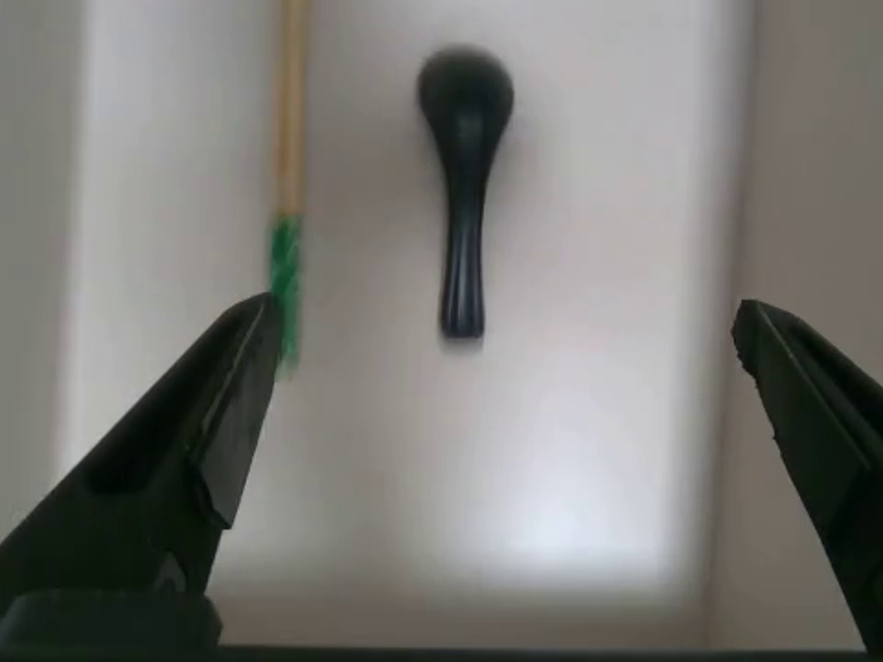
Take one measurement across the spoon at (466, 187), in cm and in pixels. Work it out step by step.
Real span: about 14.2 cm
Edges: (466, 48), (466, 339)
Apparent span = 339 - 48 = 291 px
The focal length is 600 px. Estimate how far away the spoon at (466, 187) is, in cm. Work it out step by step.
Distance = focal length * real span / apparent span = 600 * 14.2 / 291 = 29.3 cm
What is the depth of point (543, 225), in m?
0.306
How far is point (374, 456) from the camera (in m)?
0.321
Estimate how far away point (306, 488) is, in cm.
31.9
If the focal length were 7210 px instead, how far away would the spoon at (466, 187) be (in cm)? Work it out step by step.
Distance = focal length * real span / apparent span = 7210 * 14.2 / 291 = 351.8 cm
